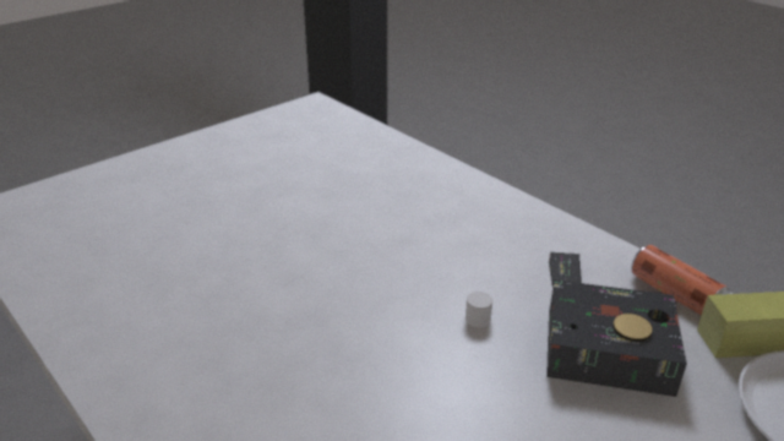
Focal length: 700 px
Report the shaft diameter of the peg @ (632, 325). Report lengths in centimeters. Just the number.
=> 4.6
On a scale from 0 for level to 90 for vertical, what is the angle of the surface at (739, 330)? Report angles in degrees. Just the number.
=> 90
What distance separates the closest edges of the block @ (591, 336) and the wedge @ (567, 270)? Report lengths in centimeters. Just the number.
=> 5.7
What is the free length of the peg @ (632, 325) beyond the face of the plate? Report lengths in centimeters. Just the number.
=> 0.7
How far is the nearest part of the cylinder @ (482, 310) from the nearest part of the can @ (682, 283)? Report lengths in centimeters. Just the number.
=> 23.7
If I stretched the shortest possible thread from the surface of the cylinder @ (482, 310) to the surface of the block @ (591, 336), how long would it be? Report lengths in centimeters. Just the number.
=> 7.9
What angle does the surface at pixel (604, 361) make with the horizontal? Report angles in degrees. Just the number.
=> 90
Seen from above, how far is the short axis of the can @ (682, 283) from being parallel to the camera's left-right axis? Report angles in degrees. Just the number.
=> 36
